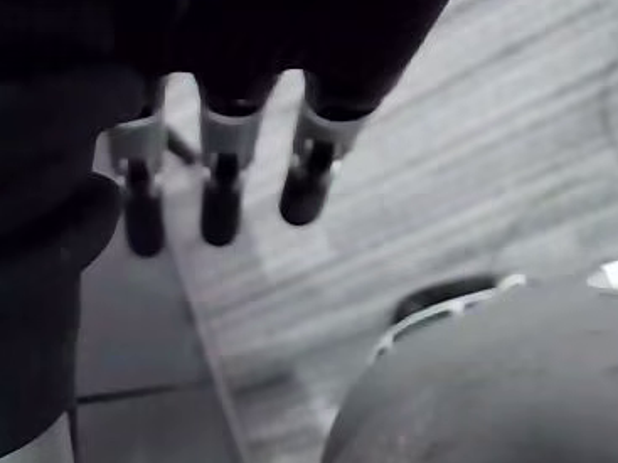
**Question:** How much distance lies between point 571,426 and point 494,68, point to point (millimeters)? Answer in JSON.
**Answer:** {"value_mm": 576}

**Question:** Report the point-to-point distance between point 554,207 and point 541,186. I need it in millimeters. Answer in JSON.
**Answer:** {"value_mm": 25}

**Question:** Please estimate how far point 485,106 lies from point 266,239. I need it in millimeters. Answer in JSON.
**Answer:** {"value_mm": 270}

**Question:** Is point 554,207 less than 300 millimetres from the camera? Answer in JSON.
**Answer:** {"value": false}

